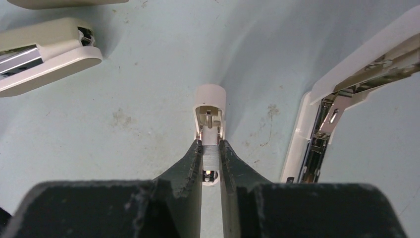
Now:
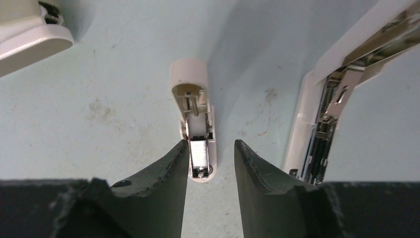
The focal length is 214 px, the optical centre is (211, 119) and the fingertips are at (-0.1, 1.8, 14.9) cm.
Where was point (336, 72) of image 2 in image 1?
[330, 95]
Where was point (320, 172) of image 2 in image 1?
[314, 181]
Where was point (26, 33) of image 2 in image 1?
[66, 54]
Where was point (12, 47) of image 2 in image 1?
[54, 65]
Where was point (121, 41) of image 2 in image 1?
[143, 59]
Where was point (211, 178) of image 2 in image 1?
[216, 182]
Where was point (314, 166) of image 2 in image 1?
[308, 175]
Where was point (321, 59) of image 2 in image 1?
[317, 82]
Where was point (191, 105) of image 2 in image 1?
[205, 121]
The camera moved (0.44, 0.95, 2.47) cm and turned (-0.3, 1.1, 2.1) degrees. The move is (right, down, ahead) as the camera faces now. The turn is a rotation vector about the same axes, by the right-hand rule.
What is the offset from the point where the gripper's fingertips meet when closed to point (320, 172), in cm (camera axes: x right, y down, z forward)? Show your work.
Same point in image 1: (314, 181)
Lens distortion: small
Corrected for the turn = (314, 181) rotated by (0.3, -1.1, -2.1) degrees = (311, 176)
Shift in x = 311 − 320 = -9 px, too small to triangulate
Depth ≈ 16.1 cm
Right of the camera ≈ 8.3 cm
Down from the camera ≈ 4.1 cm
From the fingertips = (right, down, depth) − fingertips = (8.3, 4.1, 16.1) − (-0.1, 1.8, 14.9) = (8.4, 2.3, 1.2) cm
Between the fingers? no
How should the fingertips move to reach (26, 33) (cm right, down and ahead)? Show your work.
Same point in image 1: (66, 54)
Lens distortion: small
Corrected for the turn = (66, 54) rotated by (0.3, -1.1, -2.1) degrees = (57, 57)
Shift in x = 57 − 26 = 31 px
Pixels from centre = 57 − 211 = -154 px
Depth = (focal length × move right − pixels from centre × move ahead) / shift = (214 × 0.44 − (-154) × 2.47) / 31 = (94.16 − (-380.38)) / 31 = 474.54 / 31 = 15.3 cm
Right of the camera ≈ -13.4 cm
Down from the camera ≈ -6.2 cm
From the fingertips = (right, down, depth) − fingertips = (-13.4, -6.2, 15.3) − (-0.1, 1.8, 14.9) = (-13.3, -8.0, 0.4) cm
Between the fingers? no
